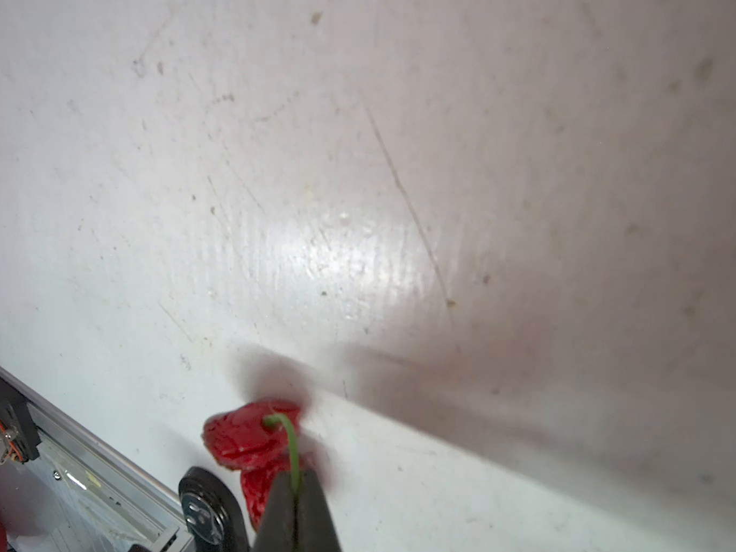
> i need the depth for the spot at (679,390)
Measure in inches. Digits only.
3.2
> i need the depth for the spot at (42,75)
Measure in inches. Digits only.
4.3
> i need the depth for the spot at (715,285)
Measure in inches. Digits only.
2.9
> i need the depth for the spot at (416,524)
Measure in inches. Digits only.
4.8
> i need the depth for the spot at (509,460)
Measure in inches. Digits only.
3.9
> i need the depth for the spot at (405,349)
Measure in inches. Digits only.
3.9
